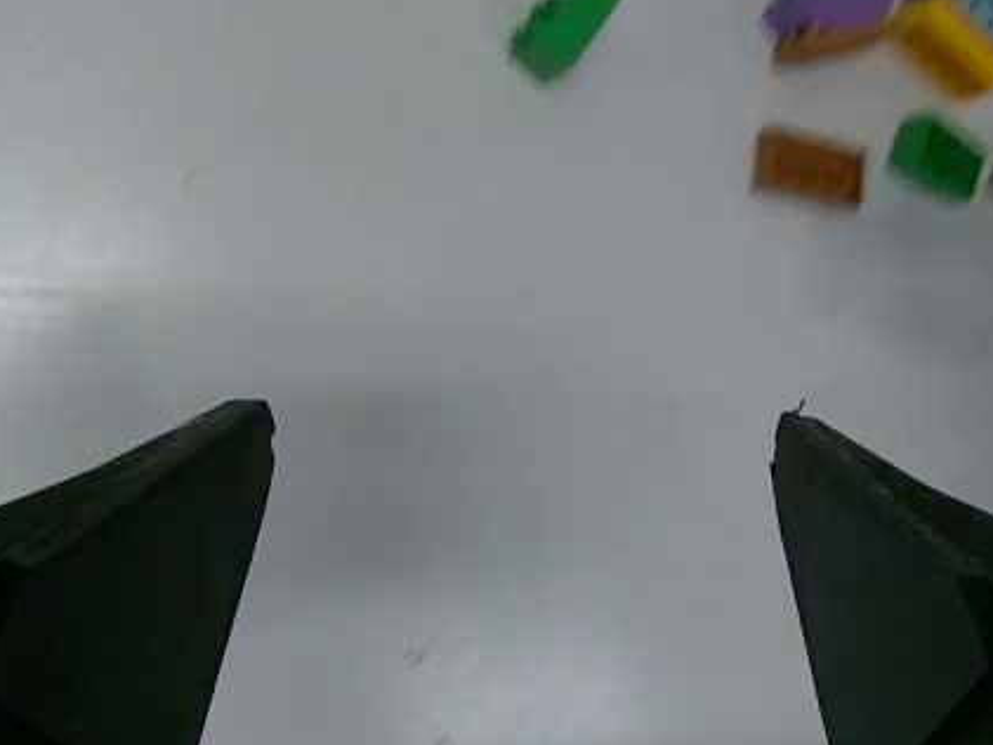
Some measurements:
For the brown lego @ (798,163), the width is 0.03 m.
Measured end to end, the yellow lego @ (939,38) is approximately 0.06 m.
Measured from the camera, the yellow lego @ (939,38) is 0.48 m away.
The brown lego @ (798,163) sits 0.46 m from the camera.
